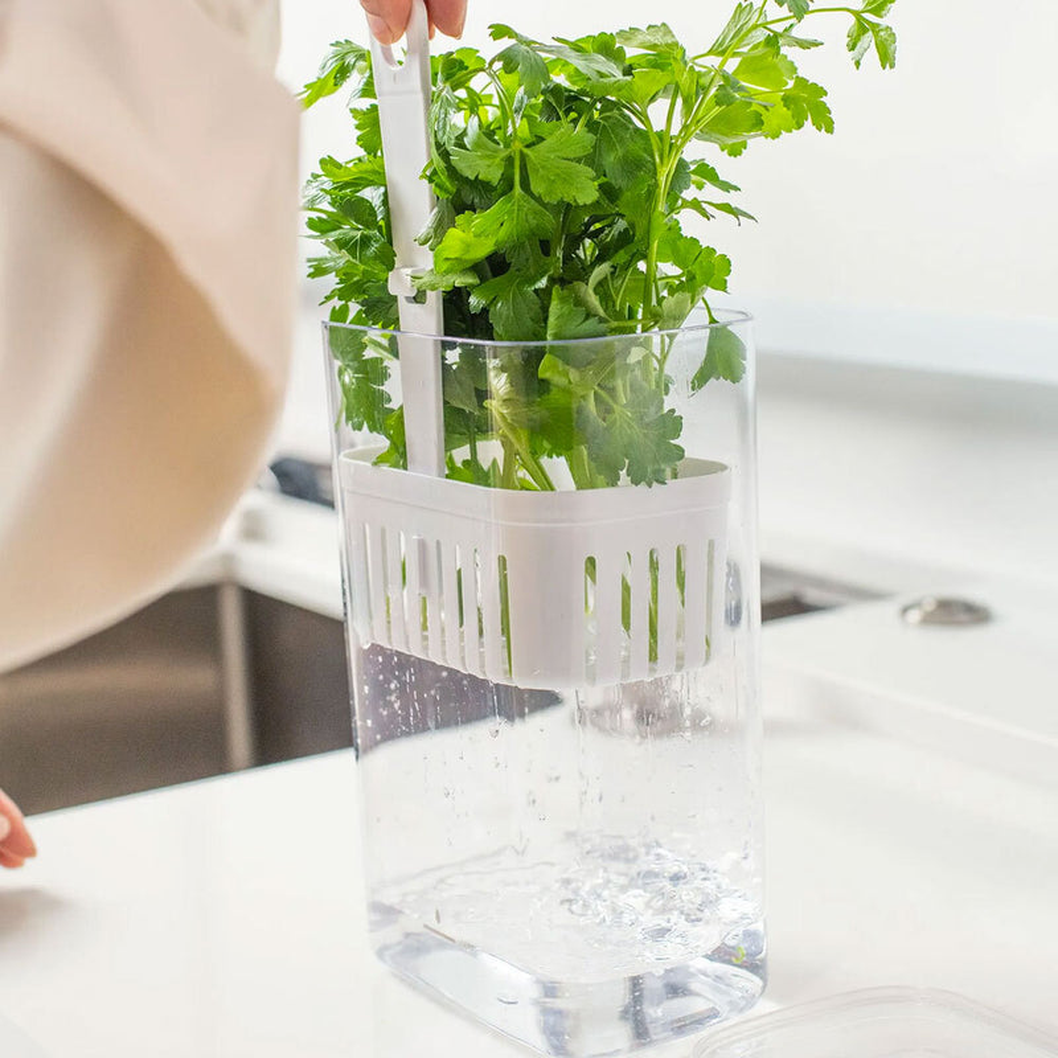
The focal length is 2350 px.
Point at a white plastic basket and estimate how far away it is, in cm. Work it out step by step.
Pixel: (538, 573)
Edges: (351, 562), (721, 586)
Size in pixels = √((721 − 351)² + (586 − 562)²) = 371 px
Actual size ≈ 10.5 cm
Distance from the camera = focal length × actual size ÷ size in pixels = 2350 × 10.5 ÷ 371 = 66.5 cm
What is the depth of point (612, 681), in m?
0.66
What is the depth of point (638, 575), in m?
0.66
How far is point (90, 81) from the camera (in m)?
0.50
